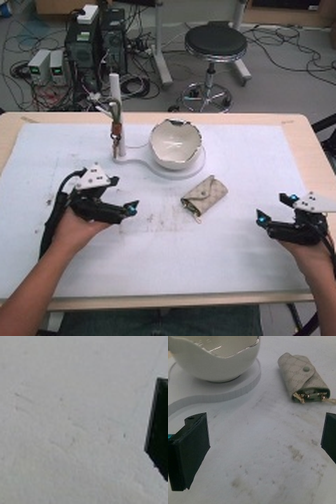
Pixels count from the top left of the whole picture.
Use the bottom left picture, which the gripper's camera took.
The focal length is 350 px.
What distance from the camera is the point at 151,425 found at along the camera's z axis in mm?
118

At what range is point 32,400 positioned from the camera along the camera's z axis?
202 mm

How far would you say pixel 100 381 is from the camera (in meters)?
0.227

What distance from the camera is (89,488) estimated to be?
17.0 cm

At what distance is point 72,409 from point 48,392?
0.74 inches

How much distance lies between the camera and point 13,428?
0.605 feet

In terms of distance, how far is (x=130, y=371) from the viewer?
240mm

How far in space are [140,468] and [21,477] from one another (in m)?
0.061

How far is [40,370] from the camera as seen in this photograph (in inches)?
8.75

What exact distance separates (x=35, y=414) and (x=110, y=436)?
42 mm

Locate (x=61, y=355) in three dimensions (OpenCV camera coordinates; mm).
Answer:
(-16, -44, 237)

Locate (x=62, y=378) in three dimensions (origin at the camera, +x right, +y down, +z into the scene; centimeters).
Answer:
(-1.4, -2.7, 22.2)

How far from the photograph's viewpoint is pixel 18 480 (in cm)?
16.3

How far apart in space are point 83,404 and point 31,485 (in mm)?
66

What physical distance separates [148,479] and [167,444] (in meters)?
0.077

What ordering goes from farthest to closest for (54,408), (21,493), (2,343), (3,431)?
(2,343) > (54,408) > (3,431) > (21,493)

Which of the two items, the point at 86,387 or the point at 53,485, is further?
the point at 86,387

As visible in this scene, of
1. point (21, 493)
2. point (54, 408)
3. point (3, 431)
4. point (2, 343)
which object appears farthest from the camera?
point (2, 343)

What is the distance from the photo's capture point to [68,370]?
0.228m

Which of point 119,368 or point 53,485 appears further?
point 119,368

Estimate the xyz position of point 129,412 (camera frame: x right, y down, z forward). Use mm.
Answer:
(25, -4, 212)

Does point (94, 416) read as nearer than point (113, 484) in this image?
No
